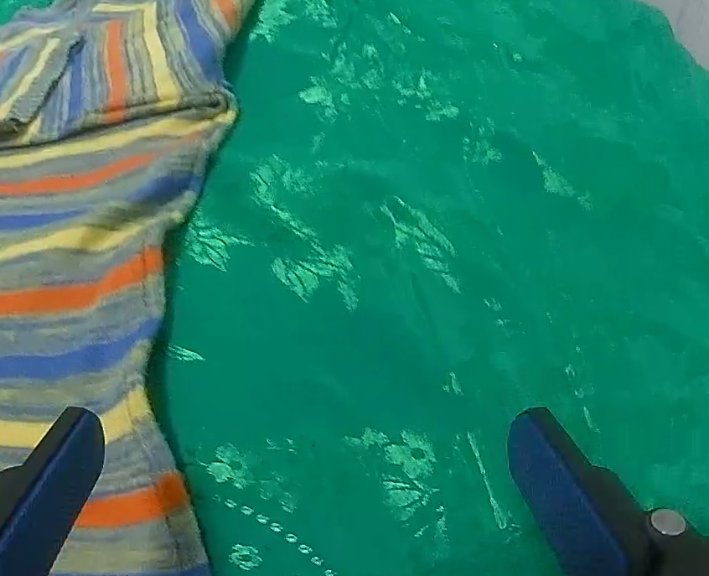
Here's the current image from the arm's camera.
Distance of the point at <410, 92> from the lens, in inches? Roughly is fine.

About 9 inches.

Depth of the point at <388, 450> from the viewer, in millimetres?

Depth: 149 millimetres.

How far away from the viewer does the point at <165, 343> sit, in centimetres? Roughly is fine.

About 17 centimetres.

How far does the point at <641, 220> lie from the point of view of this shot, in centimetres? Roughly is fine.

It's about 19 centimetres away.

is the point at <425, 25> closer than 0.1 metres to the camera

Nope.

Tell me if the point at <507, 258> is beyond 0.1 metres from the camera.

Yep.

